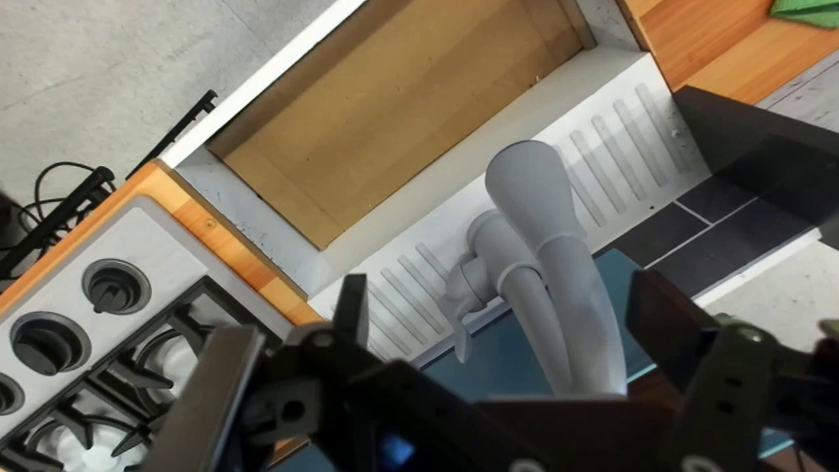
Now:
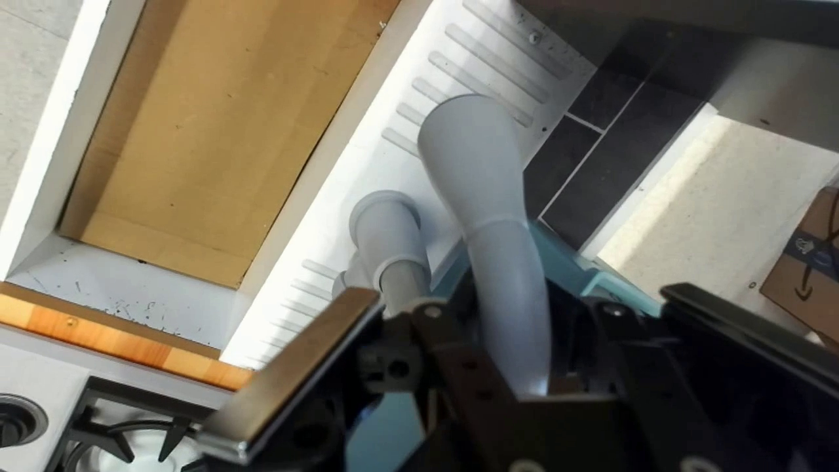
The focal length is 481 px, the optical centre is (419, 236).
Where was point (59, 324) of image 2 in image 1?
[200, 221]
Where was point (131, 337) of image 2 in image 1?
[250, 255]
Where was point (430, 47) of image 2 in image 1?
[596, 111]
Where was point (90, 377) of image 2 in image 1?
[205, 276]
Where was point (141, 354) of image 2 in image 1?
[249, 272]
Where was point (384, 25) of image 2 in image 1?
[539, 80]
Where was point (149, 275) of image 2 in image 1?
[263, 210]
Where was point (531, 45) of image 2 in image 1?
[671, 138]
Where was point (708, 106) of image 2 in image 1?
[815, 230]
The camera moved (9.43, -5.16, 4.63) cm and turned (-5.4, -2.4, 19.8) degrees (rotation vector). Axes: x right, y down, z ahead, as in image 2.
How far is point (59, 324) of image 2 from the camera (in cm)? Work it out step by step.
In image 1: (200, 221)
Lens distortion: small
Corrected for the turn = (200, 221) rotated by (5.4, 2.4, -19.8) degrees = (224, 248)
Disparity in x = 224 − 59 = 165 px
Pixels from centre = 224 − 419 = -195 px
Depth = (focal length × move right − pixels from centre × move ahead) ÷ disparity = (481 × 9.43 − (-195) × 4.63) ÷ 165 = (4535.83 − (-902.85)) ÷ 165 = 5438.68 ÷ 165 = 33.0 cm
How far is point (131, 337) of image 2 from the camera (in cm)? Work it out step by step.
In image 1: (250, 255)
Lens distortion: small
Corrected for the turn = (250, 255) rotated by (5.4, 2.4, -19.8) degrees = (281, 262)
Disparity in x = 281 − 131 = 150 px
Pixels from centre = 281 − 419 = -138 px
Depth = (focal length × move right − pixels from centre × move ahead) ÷ disparity = (481 × 9.43 − (-138) × 4.63) ÷ 150 = (4535.83 − (-638.94)) ÷ 150 = 5174.77 ÷ 150 = 34.5 cm
